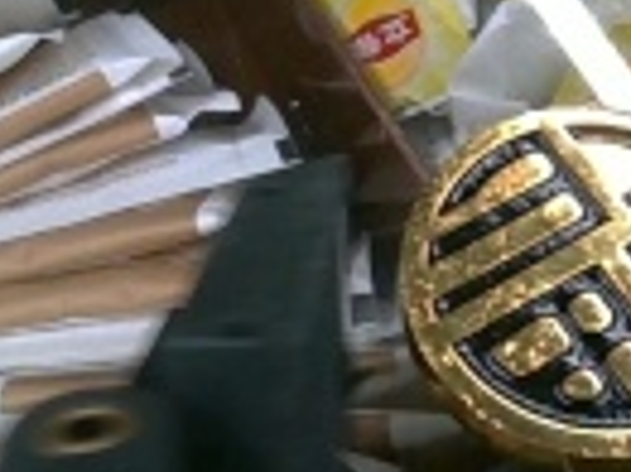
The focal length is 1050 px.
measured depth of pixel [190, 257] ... 5.4 inches
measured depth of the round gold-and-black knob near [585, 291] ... 3.1 inches
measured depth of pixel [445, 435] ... 4.4 inches
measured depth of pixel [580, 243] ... 3.2 inches
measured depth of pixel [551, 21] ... 5.3 inches
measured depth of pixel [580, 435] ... 3.0 inches
